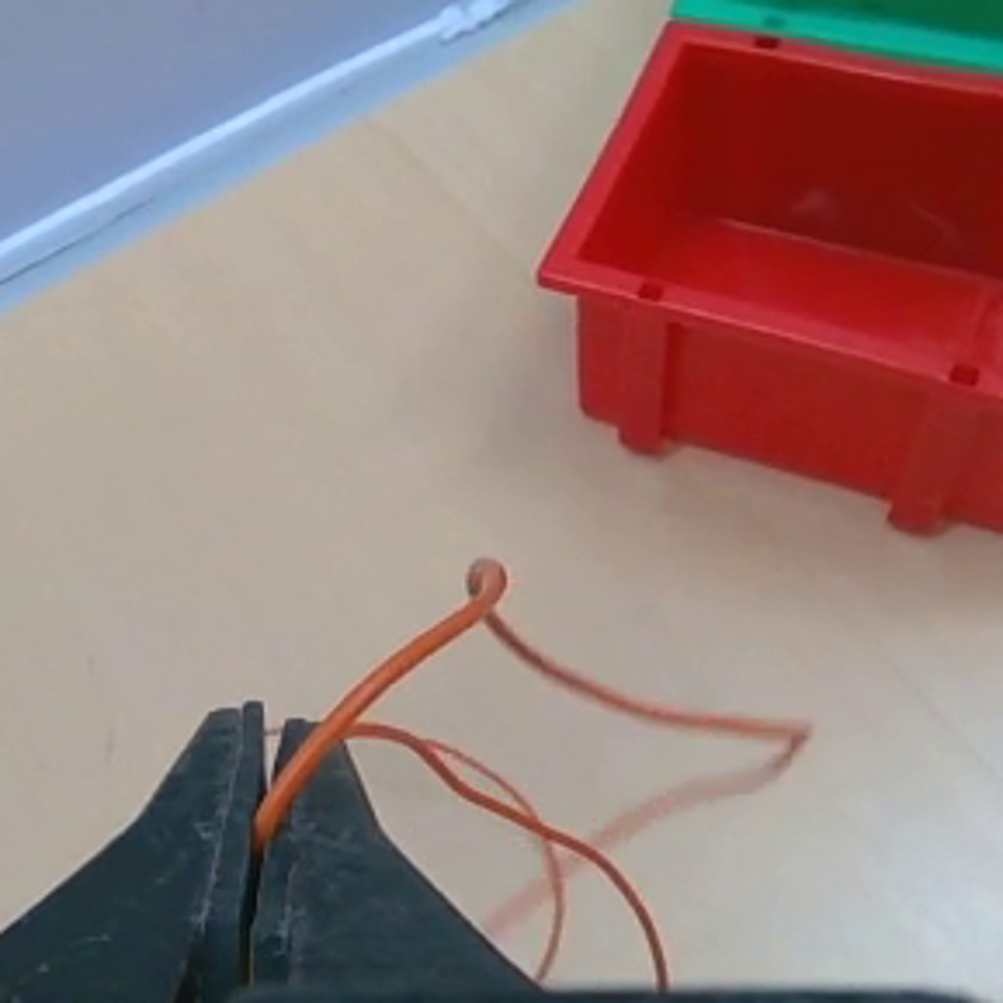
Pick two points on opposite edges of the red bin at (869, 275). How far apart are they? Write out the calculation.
True span ≈ 13.0 cm
Opposite edges: (815, 472), (919, 69)
Span in pixels = √((919 − 815)² + (472 − 69)²) = 416 px
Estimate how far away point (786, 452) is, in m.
0.44
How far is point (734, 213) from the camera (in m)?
0.50
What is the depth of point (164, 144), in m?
0.57
